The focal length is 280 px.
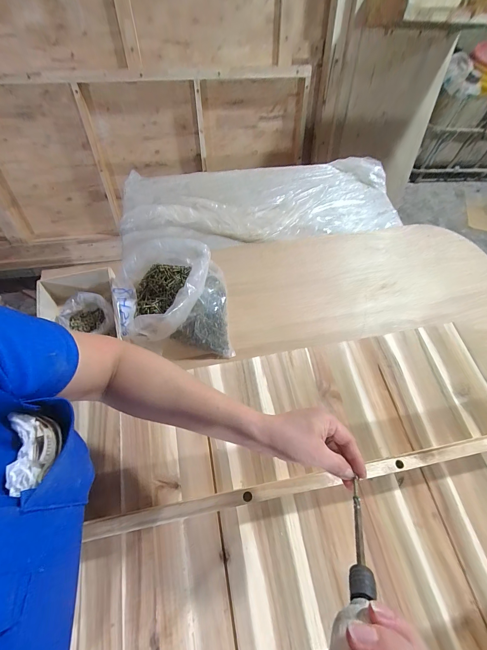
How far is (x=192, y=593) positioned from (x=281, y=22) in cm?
165.8

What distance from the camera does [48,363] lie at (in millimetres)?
238

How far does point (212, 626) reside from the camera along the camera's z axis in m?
0.372

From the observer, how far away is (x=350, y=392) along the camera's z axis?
52.5cm

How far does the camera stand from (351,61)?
1.079 meters

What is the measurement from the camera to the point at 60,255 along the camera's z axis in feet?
4.270

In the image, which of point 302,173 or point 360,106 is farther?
point 360,106

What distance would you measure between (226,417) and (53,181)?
136.0cm

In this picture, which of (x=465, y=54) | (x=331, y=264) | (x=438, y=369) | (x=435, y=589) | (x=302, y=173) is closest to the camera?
(x=435, y=589)

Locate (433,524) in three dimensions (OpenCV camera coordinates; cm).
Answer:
(29.6, 31.0, 43.8)

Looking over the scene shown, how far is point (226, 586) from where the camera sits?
0.392 metres

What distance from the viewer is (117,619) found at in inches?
14.58

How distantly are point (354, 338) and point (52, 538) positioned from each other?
0.548m

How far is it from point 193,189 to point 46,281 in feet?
1.701

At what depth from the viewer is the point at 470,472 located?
1.567 feet

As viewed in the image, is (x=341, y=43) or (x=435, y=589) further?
(x=341, y=43)

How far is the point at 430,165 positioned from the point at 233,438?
7.778ft

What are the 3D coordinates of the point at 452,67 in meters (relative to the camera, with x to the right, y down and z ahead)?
(1.167, -1.436, 1.566)

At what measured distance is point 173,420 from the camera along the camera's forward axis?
0.338m

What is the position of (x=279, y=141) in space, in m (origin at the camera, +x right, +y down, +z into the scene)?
(0.165, -0.830, 1.273)

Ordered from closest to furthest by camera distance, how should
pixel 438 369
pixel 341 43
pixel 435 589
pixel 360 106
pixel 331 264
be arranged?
1. pixel 435 589
2. pixel 438 369
3. pixel 331 264
4. pixel 341 43
5. pixel 360 106

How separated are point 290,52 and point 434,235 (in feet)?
3.241
